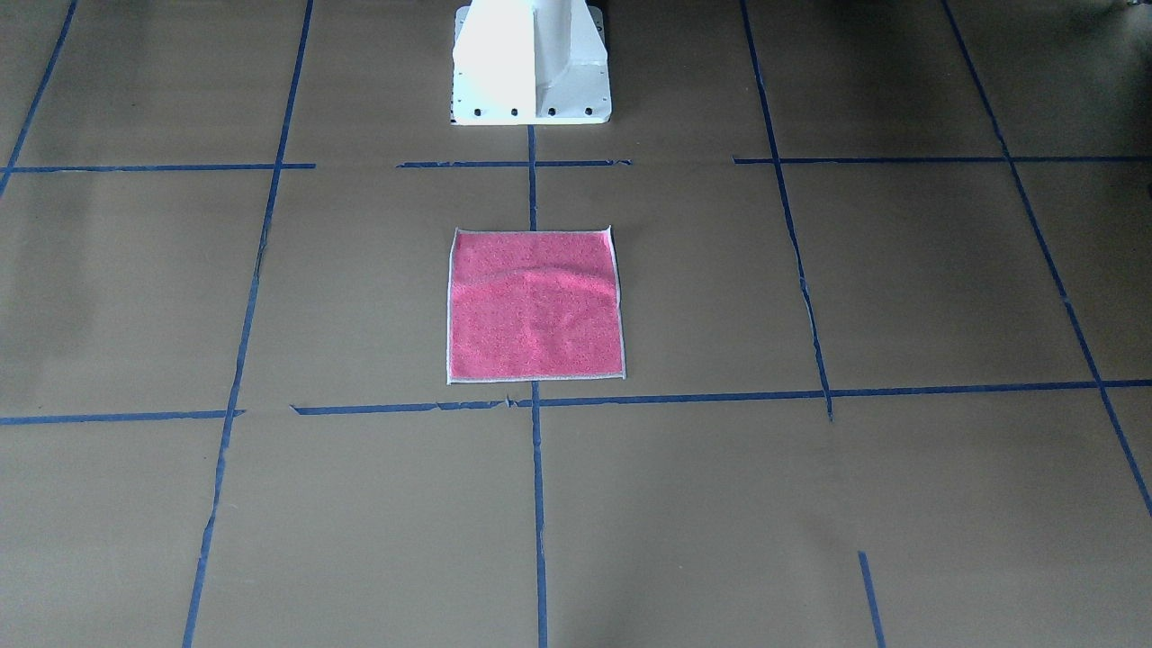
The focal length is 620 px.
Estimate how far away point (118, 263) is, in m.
0.890
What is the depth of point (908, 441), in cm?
83.4
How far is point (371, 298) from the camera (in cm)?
88.8
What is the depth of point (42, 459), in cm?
77.7
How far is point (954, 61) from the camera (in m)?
1.132
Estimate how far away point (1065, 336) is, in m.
0.916
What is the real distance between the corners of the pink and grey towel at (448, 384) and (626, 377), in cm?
24.3
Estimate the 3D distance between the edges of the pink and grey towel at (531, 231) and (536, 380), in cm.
23.4
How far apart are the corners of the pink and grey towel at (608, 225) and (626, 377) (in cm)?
24.3
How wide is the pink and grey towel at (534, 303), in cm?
24.5
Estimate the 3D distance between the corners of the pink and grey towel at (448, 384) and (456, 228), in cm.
24.7
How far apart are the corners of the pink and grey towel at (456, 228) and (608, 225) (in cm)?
23.0
